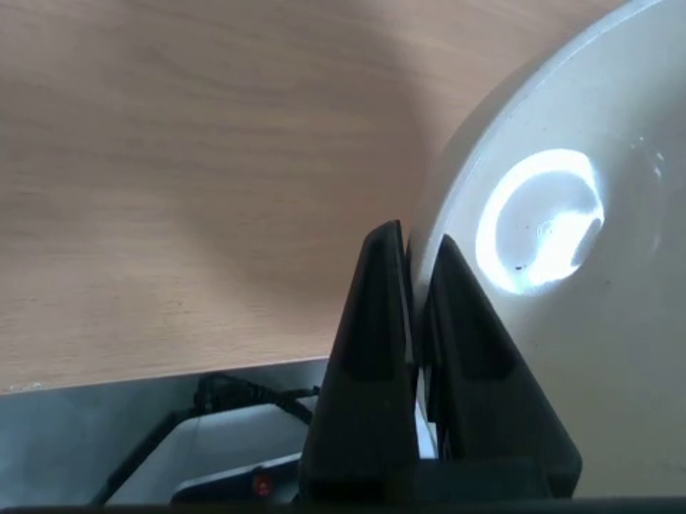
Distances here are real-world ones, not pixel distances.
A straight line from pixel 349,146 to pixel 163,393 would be 0.813 meters long.
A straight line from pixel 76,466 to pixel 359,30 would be 0.872 meters long.
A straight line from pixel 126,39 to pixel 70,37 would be 0.013 meters long.
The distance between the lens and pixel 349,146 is 0.162 meters.
